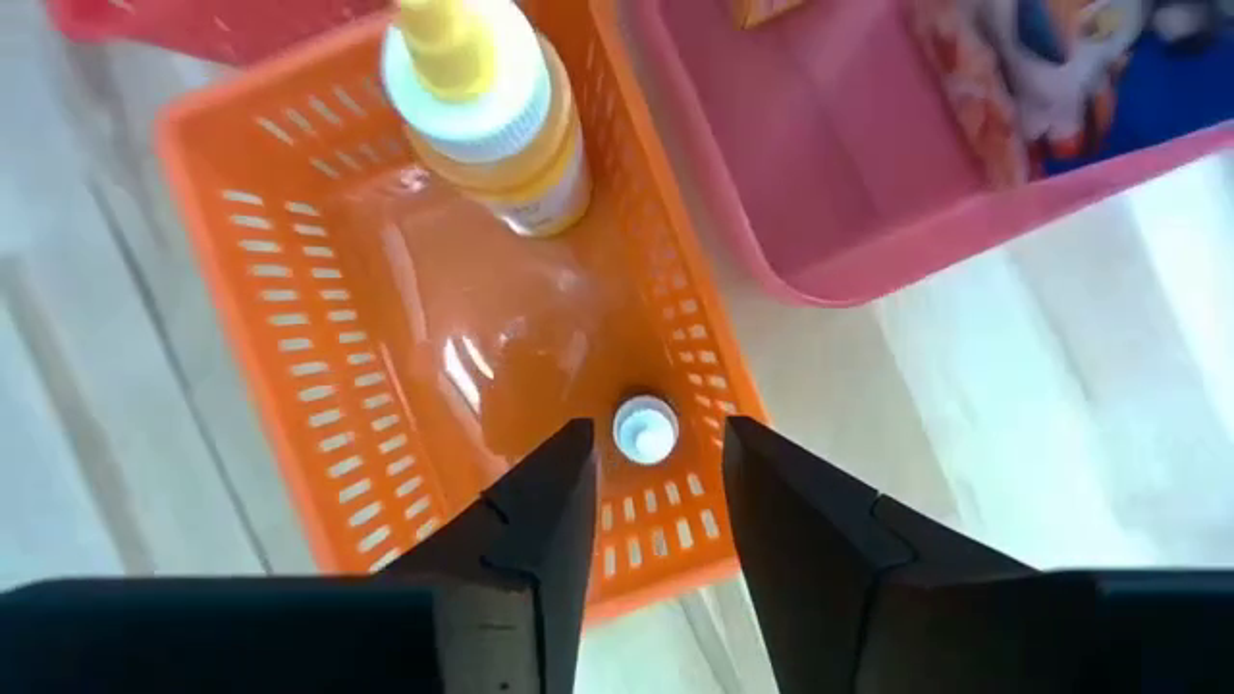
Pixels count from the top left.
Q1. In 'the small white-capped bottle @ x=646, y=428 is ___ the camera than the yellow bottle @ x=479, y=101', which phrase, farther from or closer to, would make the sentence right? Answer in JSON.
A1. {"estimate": "farther from"}

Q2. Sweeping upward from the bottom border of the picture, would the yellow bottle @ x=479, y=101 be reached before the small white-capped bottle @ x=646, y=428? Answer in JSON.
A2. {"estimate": "no"}

